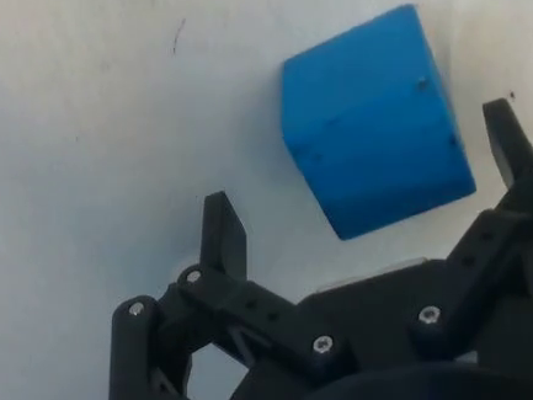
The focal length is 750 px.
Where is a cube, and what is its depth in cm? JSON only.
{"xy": [376, 122], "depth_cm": 23.0}
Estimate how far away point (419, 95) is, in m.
0.222
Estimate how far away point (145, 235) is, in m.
0.329
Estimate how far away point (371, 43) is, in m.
0.247
